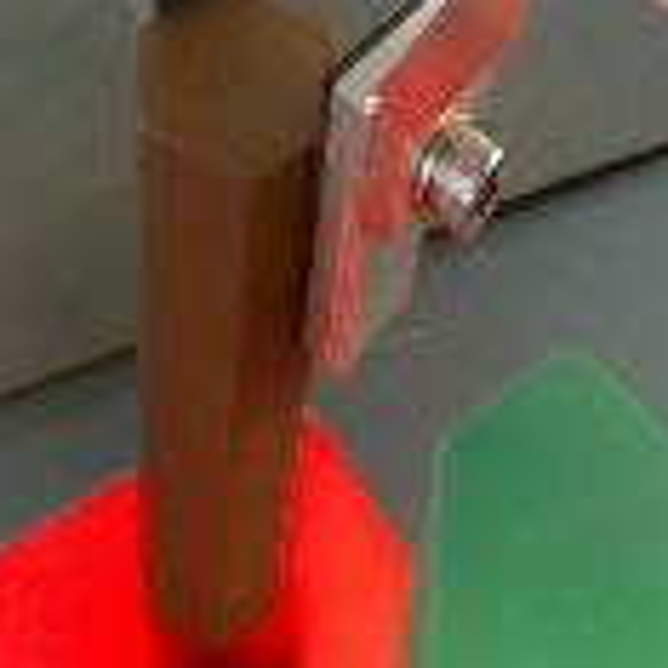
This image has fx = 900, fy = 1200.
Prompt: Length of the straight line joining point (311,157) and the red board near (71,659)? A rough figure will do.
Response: The Euclidean distance from point (311,157) to the red board near (71,659) measures 11 cm.

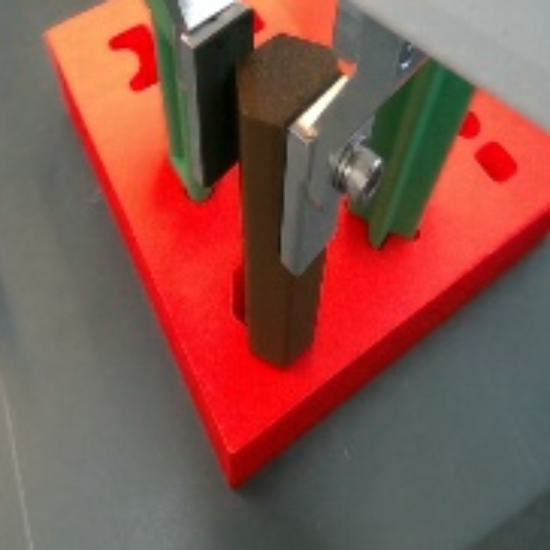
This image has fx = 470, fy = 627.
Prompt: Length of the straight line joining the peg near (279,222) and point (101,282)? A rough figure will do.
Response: The Euclidean distance from the peg near (279,222) to point (101,282) measures 16 cm.

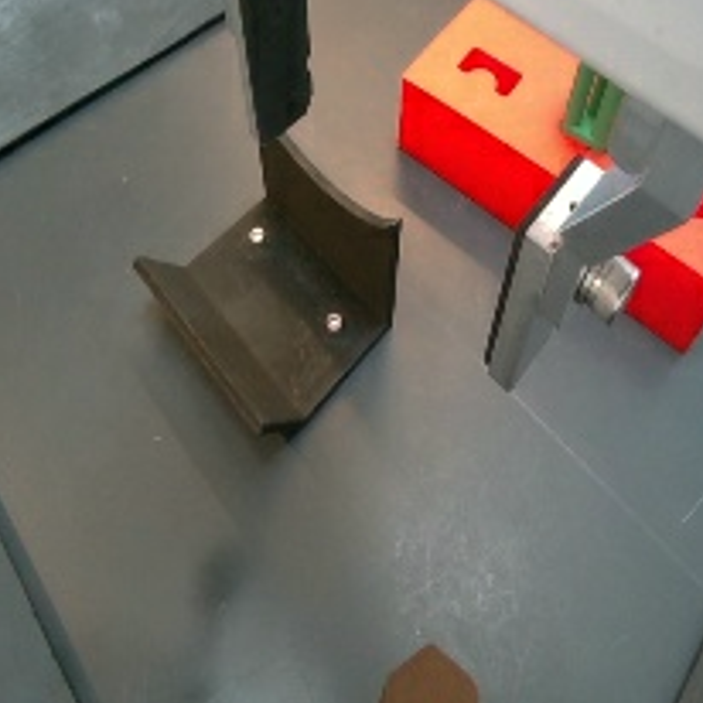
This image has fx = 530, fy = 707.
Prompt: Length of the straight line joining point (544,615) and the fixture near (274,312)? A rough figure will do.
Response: The Euclidean distance from point (544,615) to the fixture near (274,312) measures 20 cm.

